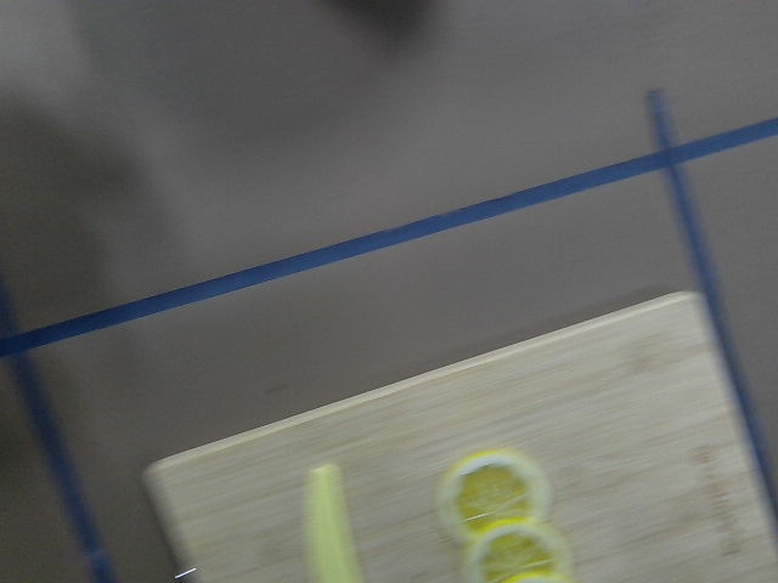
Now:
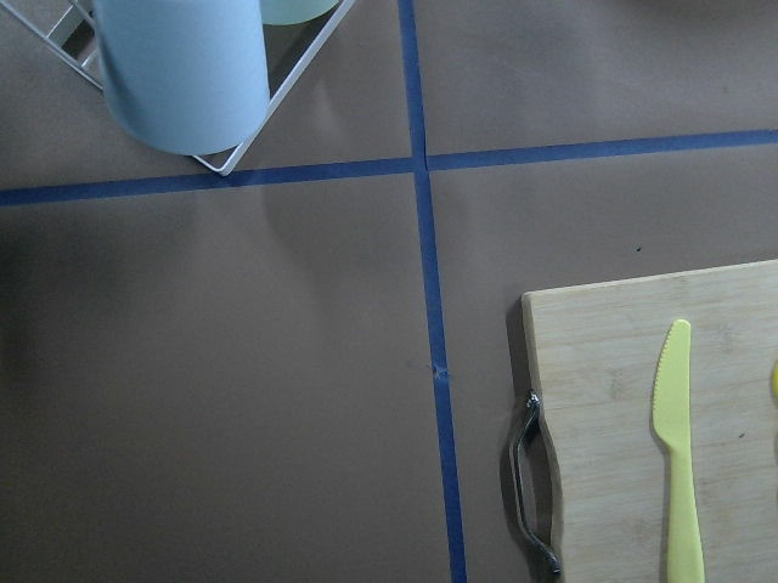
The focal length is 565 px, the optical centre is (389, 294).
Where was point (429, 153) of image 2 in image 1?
[18, 331]
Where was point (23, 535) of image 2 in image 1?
out of view
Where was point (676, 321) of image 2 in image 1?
[319, 468]
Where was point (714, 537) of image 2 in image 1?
out of view
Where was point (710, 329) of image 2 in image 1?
[359, 469]
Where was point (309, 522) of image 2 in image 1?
out of view
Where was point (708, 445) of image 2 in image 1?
out of view
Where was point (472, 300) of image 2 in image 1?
[105, 480]
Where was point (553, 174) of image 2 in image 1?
[162, 327]
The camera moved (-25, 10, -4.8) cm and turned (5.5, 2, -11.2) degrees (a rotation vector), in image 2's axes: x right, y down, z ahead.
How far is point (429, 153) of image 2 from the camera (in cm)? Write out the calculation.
Match in image 1: (18, 331)
Lens distortion: small
With the camera's turn undone = (18, 331) rotated by (-5.5, -2, 11.2) degrees = (-18, 310)
Shift in x = -18 − 429 = -447 px
Pixels from centre = -18 − 389 = -407 px
Depth = (focal length × move right − pixels from centre × move ahead) / shift = (565 × (-25) − (-407) × (-4.8)) / (-447) = (-14125 − 1953.6) / (-447) = -16078.6 / (-447) = 36.0 cm
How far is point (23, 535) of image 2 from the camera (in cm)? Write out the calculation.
Match in image 1: out of view, so can't triangulate
Depth by eye ≈ 34.1 cm
